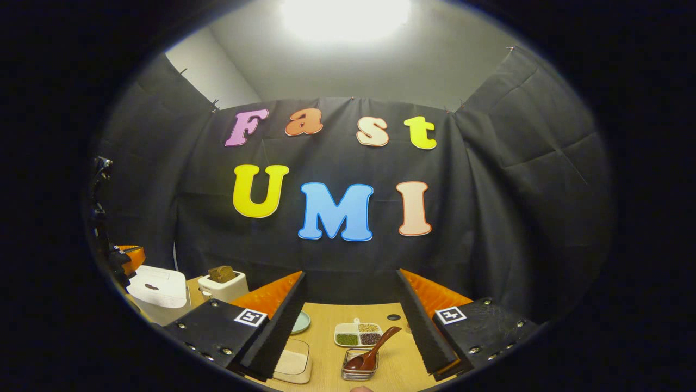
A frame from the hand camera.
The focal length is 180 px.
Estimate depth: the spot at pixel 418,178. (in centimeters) I'd estimate 86.0 centimeters.
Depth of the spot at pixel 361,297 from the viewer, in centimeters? It's about 70.3 centimeters away.
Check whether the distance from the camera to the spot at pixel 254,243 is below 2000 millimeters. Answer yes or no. yes
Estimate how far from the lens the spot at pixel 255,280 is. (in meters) I'd estimate 0.700 meters.
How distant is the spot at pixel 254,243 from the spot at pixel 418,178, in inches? Best guess: 35.9 inches.
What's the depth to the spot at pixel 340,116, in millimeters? The depth is 970 millimeters.
